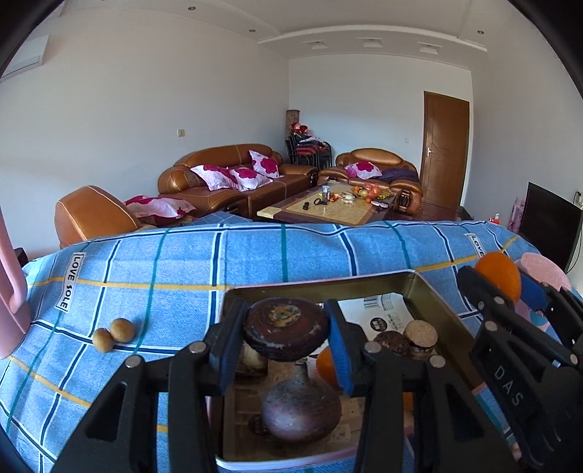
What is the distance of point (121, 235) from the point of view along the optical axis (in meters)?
0.27

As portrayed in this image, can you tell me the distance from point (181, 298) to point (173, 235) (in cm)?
8.9

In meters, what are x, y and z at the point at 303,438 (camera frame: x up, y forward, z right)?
(-0.108, 0.092, 0.010)

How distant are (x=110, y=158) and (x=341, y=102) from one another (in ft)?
12.53

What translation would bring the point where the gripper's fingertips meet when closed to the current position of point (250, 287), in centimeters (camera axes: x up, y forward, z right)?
(-0.1, 6.9, -3.1)

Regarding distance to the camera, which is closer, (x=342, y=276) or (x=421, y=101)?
(x=342, y=276)

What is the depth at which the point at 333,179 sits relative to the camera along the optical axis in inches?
124.99

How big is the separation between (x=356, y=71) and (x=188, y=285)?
15.055 feet

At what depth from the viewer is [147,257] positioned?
0.805 ft

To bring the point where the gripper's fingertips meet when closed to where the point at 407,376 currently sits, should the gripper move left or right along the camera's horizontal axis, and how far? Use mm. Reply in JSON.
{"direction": "right", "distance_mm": 44}

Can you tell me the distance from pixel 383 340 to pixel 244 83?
148.34 inches

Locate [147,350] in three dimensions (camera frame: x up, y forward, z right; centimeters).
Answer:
(-10.1, 17.4, -13.6)

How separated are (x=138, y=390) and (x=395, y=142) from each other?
4315mm

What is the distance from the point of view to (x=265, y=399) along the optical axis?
4.47 inches

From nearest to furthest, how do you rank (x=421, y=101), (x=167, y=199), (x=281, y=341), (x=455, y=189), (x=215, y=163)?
(x=281, y=341), (x=167, y=199), (x=215, y=163), (x=421, y=101), (x=455, y=189)

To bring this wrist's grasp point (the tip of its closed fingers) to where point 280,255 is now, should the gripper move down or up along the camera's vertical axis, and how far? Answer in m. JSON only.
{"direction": "up", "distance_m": 0.027}

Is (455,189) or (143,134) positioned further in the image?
(455,189)

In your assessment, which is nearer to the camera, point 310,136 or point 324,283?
point 324,283

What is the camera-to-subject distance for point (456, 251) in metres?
0.26

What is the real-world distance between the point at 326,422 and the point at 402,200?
10.380ft

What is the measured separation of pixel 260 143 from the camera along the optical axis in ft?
11.24

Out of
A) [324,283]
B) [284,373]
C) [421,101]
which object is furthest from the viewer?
[421,101]

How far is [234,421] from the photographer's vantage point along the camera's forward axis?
12.4cm

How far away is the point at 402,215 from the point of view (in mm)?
2698

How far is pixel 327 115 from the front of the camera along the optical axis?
11.954 ft

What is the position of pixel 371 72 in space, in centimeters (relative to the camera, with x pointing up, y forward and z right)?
(323.6, 291.0, 159.4)

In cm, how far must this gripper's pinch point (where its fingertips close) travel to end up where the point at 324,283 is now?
8.7
